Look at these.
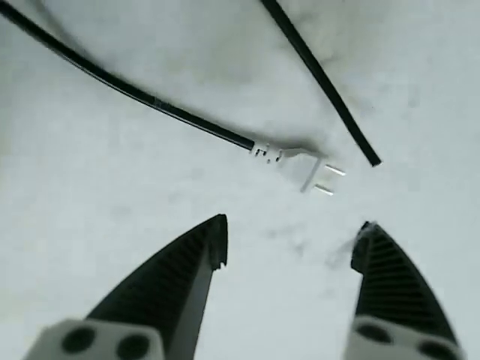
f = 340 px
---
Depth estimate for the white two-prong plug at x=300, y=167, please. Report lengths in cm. 19.5 cm
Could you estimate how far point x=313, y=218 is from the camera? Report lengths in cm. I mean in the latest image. 21.3 cm
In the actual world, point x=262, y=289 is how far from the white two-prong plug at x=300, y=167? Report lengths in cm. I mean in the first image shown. 8.9 cm
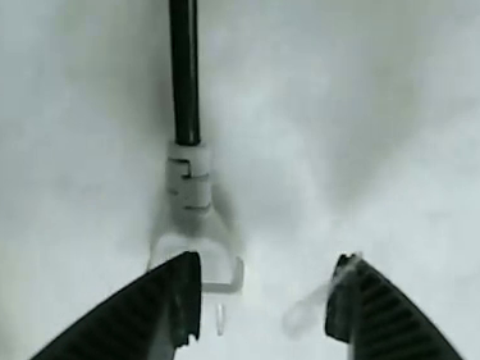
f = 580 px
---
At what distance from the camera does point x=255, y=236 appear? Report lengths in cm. 14.0 cm
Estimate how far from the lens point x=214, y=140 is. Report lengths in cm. 12.8 cm
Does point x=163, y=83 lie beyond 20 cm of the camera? no
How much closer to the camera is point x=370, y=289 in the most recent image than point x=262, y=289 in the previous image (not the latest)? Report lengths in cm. 11.2 cm
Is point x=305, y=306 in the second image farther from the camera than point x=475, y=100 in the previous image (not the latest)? no
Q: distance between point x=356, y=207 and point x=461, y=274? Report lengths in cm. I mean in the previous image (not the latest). 12.7 cm
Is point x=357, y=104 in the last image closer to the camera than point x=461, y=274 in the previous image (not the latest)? yes
